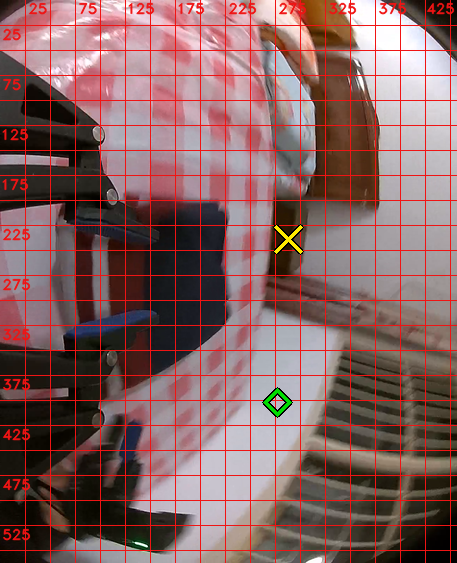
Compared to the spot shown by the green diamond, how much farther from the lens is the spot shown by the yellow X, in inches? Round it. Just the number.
30
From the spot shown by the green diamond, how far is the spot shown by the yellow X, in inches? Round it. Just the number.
44
